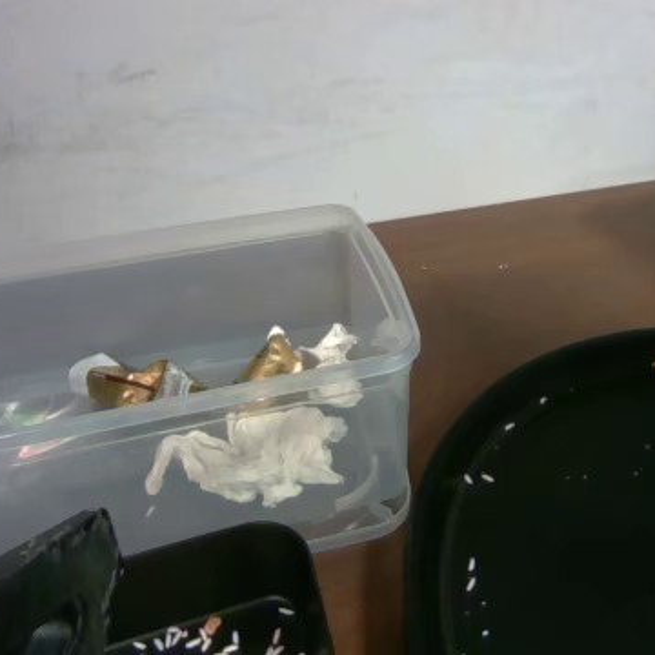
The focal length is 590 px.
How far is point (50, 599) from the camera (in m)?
0.08
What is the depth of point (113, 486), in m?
0.24
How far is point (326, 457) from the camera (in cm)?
27.3
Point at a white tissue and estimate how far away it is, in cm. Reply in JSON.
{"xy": [273, 455], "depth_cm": 27.2}
